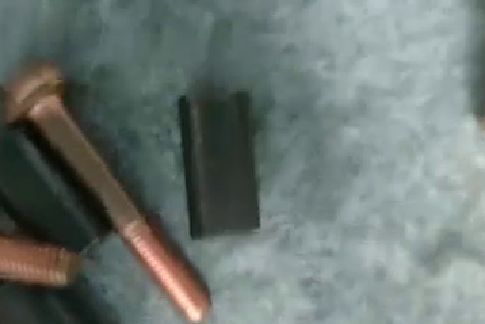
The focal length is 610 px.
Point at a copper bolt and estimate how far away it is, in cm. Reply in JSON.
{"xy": [33, 95], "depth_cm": 14.3}
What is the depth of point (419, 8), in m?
0.156
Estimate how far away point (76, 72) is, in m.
0.156
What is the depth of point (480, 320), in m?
0.161
